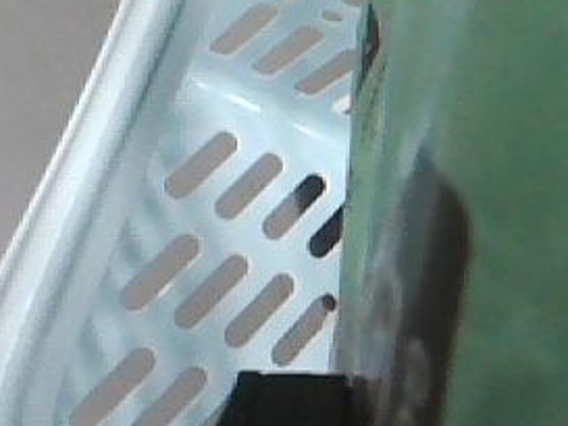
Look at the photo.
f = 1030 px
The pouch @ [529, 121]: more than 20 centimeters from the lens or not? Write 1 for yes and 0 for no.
0
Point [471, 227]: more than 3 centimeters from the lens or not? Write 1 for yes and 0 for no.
1
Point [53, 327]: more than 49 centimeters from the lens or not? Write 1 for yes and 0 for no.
0
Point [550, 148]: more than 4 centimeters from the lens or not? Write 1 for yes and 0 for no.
1
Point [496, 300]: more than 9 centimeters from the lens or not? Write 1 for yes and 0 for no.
0
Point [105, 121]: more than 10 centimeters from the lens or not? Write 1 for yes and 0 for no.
1
